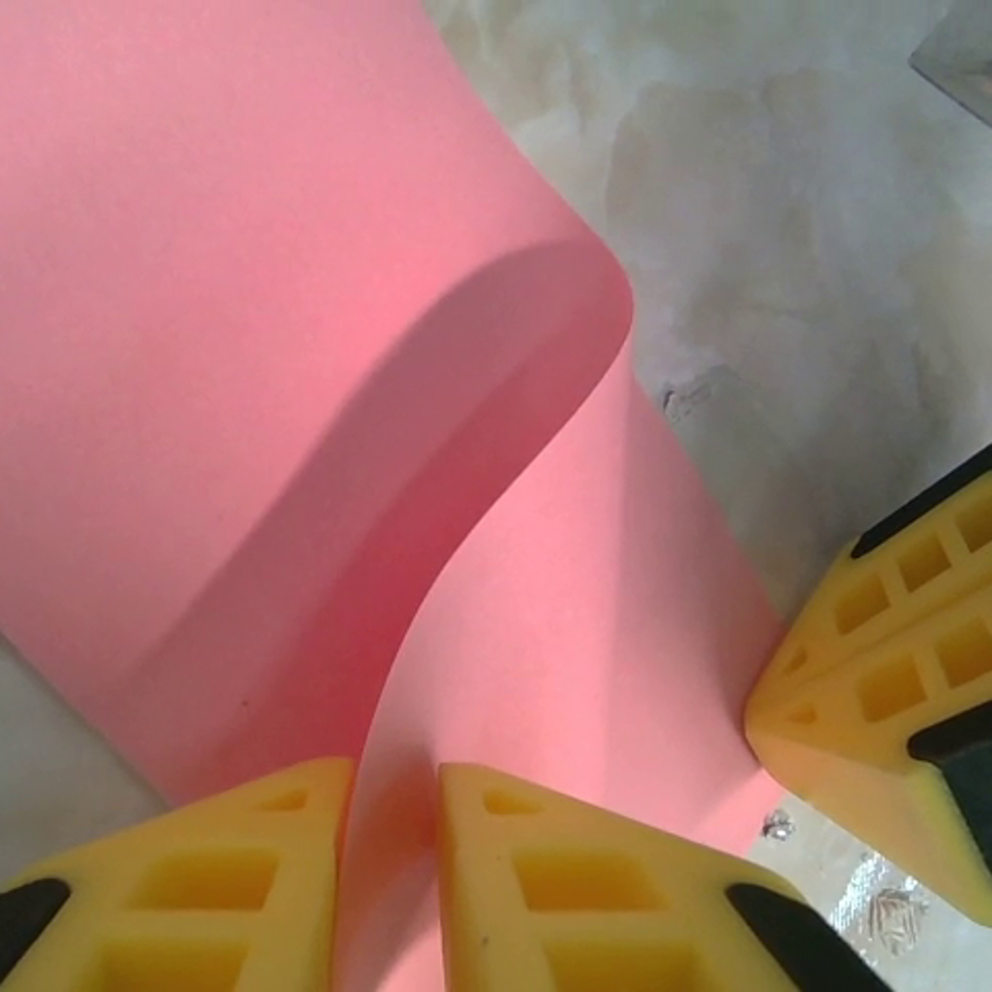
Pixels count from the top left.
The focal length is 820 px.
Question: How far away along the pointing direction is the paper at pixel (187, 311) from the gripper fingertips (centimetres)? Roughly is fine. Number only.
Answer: 3

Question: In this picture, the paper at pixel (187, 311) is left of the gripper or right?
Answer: left

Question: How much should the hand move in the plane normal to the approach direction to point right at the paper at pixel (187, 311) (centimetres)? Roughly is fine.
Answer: left 3 and up 5

